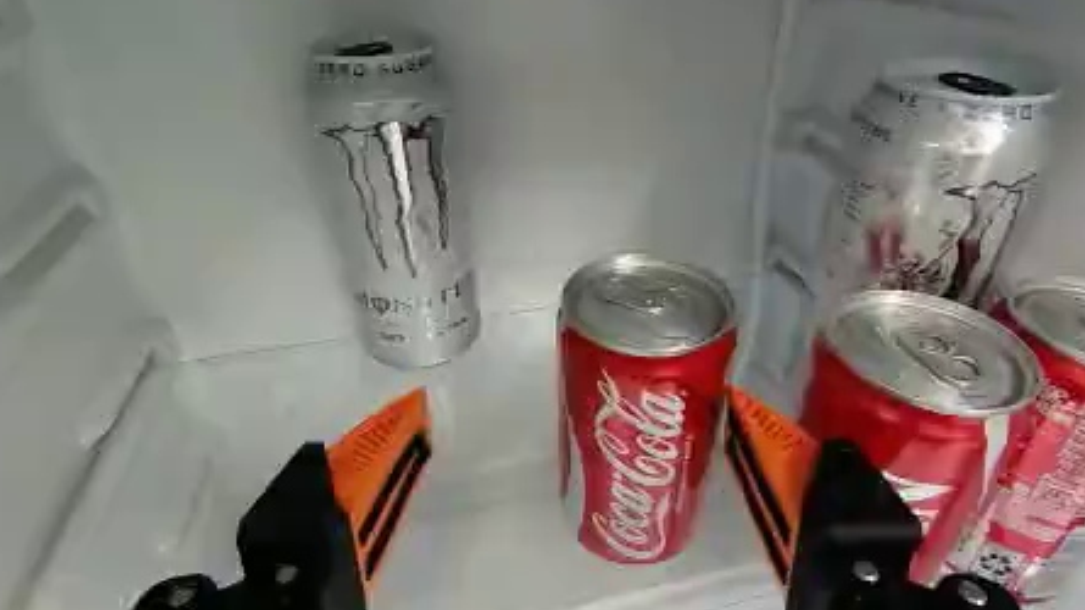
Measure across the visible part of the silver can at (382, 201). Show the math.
Physical size ≈ 5.7 cm
Endpoints: (330, 209), (455, 191)
Size in the image = √((455 − 330)² + (209 − 191)²) = 126 px
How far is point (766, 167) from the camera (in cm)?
36.9
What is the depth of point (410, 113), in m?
0.241
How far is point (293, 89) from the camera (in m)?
0.284
